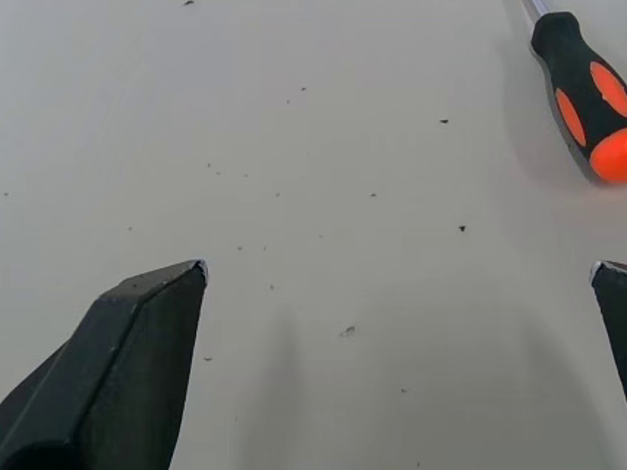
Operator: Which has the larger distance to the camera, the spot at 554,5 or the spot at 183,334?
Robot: The spot at 554,5 is further.
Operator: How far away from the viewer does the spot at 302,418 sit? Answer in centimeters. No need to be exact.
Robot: About 16 centimeters from the camera.
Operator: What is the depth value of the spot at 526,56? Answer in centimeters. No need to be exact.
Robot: 23 centimeters.
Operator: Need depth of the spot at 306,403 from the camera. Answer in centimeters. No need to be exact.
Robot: About 17 centimeters.
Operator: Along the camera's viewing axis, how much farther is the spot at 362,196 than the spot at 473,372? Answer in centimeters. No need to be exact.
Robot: Close to 4 centimeters.
